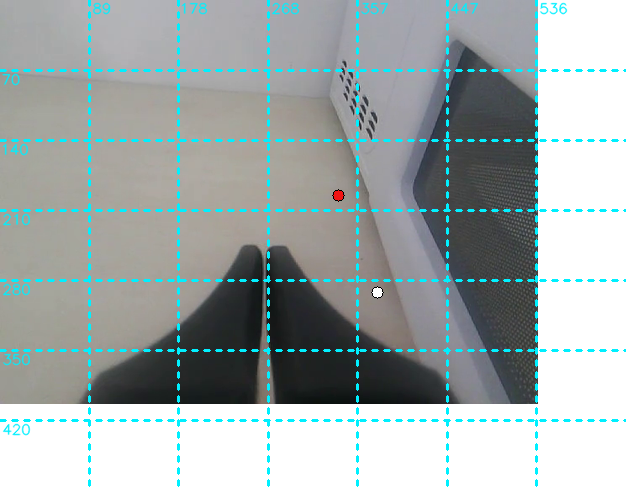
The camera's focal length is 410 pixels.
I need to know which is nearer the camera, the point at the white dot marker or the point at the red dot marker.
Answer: point at the white dot marker
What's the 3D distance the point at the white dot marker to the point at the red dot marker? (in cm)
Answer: 13.8
